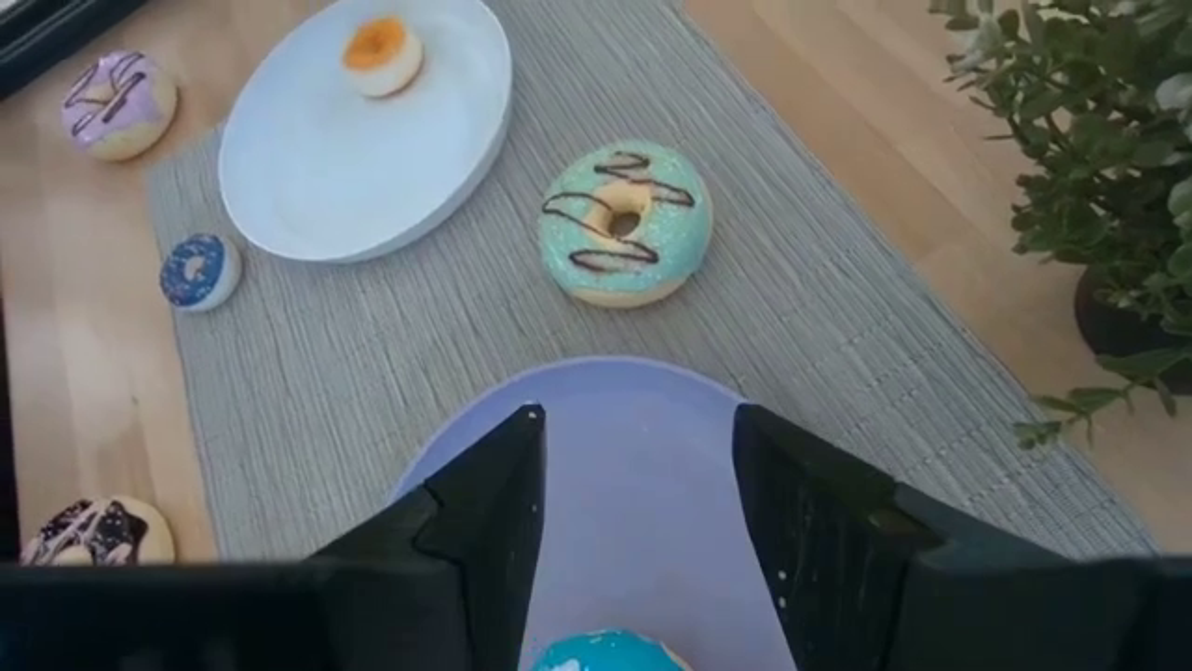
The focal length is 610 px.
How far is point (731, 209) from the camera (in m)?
0.300
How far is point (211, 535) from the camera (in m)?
0.316
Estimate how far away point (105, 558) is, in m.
0.294
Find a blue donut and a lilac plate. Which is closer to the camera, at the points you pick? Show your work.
Blue donut: pixel (200, 269), depth ≈ 36.1 cm
Lilac plate: pixel (647, 561), depth ≈ 25.2 cm
Compare the depths: 25.2 < 36.1
Answer: lilac plate
